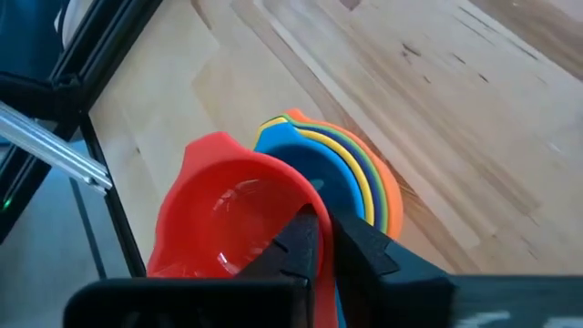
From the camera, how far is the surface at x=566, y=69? Approximately 13.6 cm.
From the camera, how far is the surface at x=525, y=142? Approximately 14.1 cm.
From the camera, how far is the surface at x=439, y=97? Approximately 16.2 cm.
